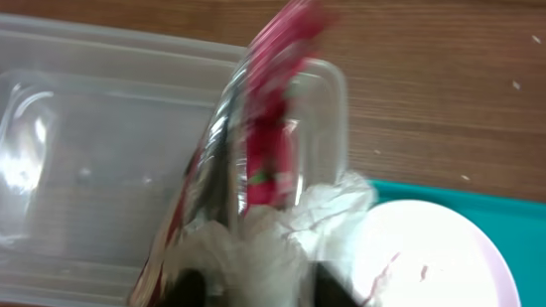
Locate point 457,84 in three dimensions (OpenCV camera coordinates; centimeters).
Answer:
(20.4, -7.6, 36.4)

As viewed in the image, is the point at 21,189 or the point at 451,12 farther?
the point at 451,12

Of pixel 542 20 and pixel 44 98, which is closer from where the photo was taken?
pixel 44 98

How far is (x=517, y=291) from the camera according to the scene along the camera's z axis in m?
0.32

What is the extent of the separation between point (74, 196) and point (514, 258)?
432 millimetres

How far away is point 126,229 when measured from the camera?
292 mm

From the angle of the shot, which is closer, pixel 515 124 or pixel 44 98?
pixel 44 98

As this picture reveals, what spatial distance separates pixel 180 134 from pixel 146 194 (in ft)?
0.22

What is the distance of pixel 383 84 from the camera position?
355 mm

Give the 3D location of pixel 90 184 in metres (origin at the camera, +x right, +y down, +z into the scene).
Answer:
(-0.173, 0.029, 0.298)

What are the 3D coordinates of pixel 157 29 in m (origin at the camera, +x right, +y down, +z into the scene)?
(-0.125, -0.134, 0.345)

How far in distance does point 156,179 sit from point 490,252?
1.048 ft

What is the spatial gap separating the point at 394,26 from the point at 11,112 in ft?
1.34

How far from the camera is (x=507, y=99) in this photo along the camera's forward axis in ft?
1.20

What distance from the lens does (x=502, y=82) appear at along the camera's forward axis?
1.215 ft

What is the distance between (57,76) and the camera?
0.970 ft

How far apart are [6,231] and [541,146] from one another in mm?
544

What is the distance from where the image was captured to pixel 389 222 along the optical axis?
12.04 inches

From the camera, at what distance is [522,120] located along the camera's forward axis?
14.26 inches

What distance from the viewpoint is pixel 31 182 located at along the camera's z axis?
0.29m

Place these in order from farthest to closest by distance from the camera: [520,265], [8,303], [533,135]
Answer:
[533,135], [520,265], [8,303]

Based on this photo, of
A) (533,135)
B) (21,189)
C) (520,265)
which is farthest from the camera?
(533,135)

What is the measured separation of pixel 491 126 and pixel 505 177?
0.06 metres
